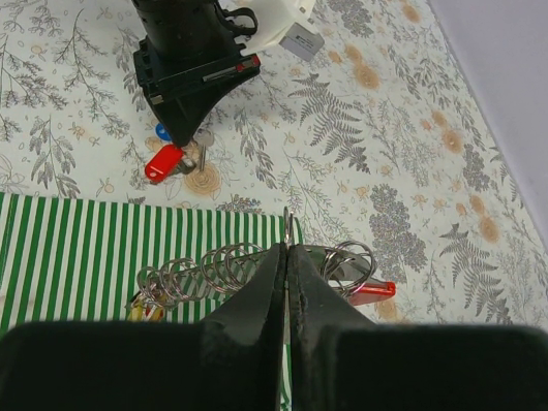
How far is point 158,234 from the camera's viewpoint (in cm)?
37.6

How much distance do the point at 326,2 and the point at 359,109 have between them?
7.63 inches

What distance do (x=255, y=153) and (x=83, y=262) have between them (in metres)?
0.212

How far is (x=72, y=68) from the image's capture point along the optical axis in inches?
16.10

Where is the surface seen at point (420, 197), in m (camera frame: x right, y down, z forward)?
(0.201, -0.011, 0.547)

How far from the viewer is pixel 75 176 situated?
14.70 inches

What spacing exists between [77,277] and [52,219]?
5.4cm

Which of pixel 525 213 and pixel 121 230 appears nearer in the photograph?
pixel 121 230

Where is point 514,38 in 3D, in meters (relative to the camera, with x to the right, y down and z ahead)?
(0.400, -0.278, 0.647)

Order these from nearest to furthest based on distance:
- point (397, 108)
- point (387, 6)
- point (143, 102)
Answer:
point (143, 102)
point (397, 108)
point (387, 6)

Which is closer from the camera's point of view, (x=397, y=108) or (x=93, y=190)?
(x=93, y=190)

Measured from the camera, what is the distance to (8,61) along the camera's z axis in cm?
38.6

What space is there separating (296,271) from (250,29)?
27.8 cm

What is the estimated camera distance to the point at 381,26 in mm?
654

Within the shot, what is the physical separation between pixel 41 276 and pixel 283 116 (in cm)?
31.0

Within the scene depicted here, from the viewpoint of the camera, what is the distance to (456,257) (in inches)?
21.04

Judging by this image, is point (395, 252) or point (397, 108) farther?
point (397, 108)

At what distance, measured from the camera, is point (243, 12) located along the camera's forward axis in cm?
34.2

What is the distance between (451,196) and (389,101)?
6.56 inches

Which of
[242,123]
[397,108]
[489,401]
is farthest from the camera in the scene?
[397,108]

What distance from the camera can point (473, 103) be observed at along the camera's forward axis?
68.6cm

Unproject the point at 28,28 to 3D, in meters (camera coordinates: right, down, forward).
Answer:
(-0.243, -0.176, 0.405)

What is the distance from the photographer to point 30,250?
0.331 metres
